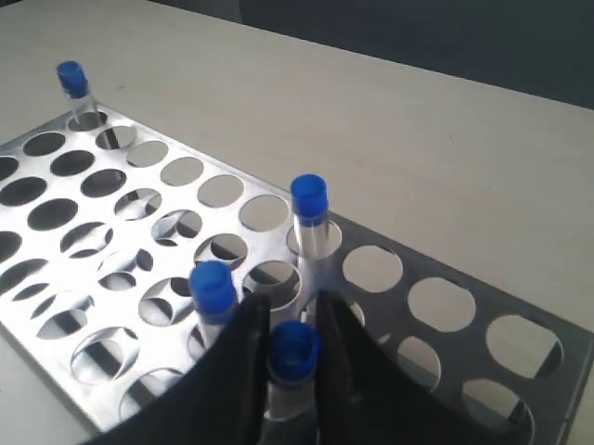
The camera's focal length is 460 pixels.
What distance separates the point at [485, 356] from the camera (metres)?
roughly 0.136 metres

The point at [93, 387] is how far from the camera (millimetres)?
roughly 139 millimetres

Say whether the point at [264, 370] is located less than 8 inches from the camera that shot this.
yep

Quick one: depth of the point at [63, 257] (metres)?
roughly 0.180 metres

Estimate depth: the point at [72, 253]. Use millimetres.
roughly 186 millimetres

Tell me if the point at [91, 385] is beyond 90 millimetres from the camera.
yep

